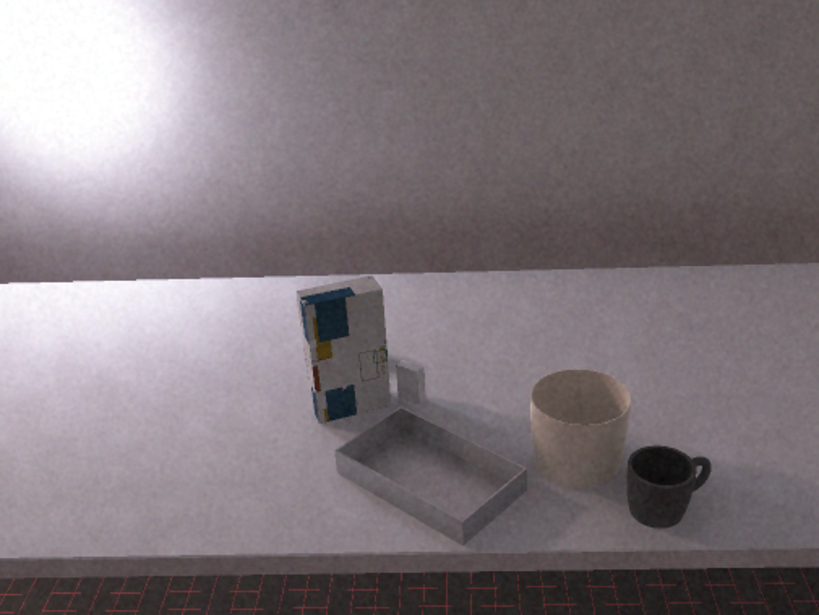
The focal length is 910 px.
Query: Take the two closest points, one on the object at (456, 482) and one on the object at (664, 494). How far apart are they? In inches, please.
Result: 4.2 inches
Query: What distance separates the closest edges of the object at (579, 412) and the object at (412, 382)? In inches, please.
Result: 6.6 inches
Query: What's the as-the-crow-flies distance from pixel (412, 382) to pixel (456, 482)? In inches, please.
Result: 6.9 inches
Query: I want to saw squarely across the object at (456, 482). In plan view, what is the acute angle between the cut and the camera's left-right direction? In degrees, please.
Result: 46°
